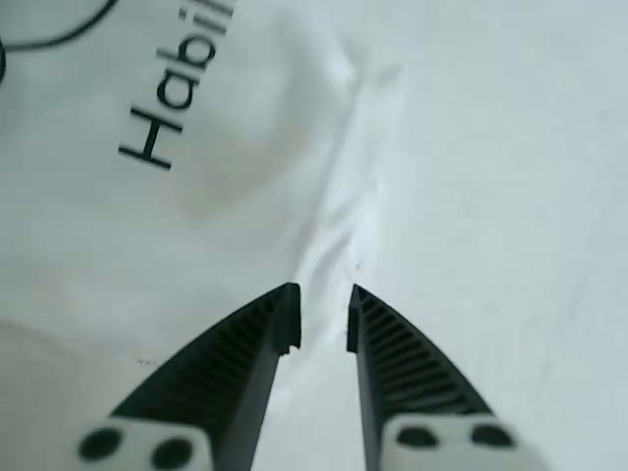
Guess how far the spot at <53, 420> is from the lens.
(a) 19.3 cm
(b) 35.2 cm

(a) 19.3 cm

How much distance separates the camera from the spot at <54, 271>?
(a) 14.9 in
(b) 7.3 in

(b) 7.3 in

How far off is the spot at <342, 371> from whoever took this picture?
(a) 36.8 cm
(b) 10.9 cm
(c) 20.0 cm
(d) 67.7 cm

(c) 20.0 cm

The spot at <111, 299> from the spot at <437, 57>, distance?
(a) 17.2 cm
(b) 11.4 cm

(a) 17.2 cm

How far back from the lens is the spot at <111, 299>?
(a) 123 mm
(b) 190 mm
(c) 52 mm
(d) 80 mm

(b) 190 mm

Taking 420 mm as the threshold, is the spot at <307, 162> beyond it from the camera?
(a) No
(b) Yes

(a) No

